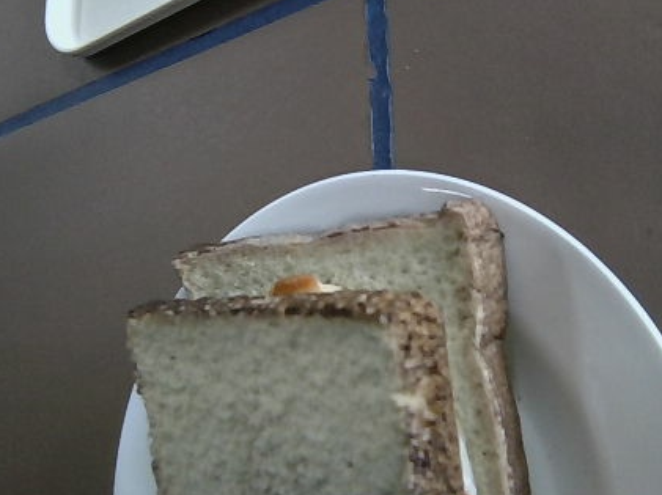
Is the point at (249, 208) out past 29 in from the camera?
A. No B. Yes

A

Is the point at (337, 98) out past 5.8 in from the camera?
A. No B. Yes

B

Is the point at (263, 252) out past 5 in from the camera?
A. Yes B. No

A

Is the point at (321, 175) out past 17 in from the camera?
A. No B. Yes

A

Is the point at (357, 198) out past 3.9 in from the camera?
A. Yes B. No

A

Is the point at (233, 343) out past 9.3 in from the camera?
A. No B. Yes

A

